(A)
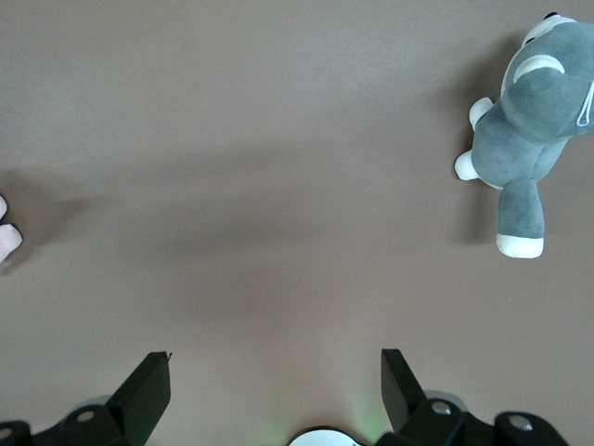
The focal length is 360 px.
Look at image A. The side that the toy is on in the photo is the right.
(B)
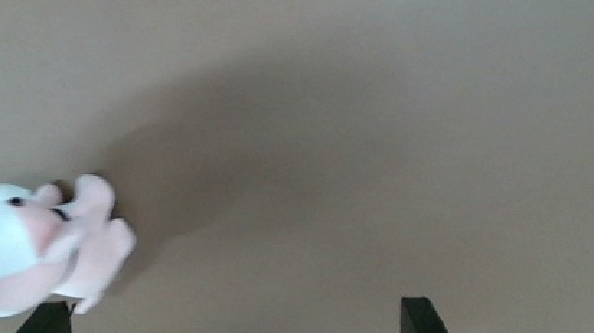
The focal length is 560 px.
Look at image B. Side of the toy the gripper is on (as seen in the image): right
